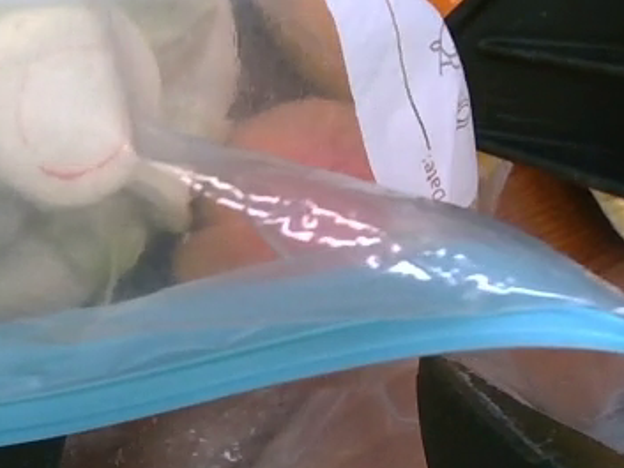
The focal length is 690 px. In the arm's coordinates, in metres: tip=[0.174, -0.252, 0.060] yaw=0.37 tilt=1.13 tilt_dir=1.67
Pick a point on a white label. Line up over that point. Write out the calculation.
White label: pixel (403, 76)
Going straight down, the gripper lands at: (243, 370)
Gap right in the image ≈ 0.015 m
Gap up in the image ≈ 0.056 m
Image right, in the arm's axes = (cos(yaw), sin(yaw)) = (cos(0.37), sin(0.37)) = (0.932, 0.362)
Image up, in the arm's axes = (-sin(yaw), cos(yaw)) = (-0.362, 0.932)
Move = gap right * image right + gap up * image up = 0.015 * (0.932, 0.362) + 0.056 * (-0.362, 0.932) = (-0.006, 0.058) m
New position = tip + move = (0.174, -0.252) + (-0.006, 0.058) = (0.168, -0.194) m
Distance to move = sqrt((-0.006)^2 + 0.058^2) = 0.058 m
Already lined up (within 0.02 m)? 0.058 >= 0.02, so no
